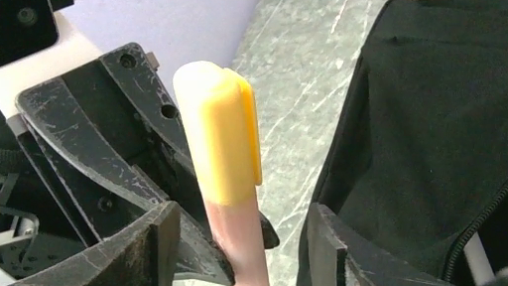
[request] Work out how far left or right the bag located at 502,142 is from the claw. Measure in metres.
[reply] 0.13 metres to the right
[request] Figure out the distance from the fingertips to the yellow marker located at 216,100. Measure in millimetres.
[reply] 51 millimetres
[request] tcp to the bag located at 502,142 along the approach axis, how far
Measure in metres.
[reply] 0.06 metres
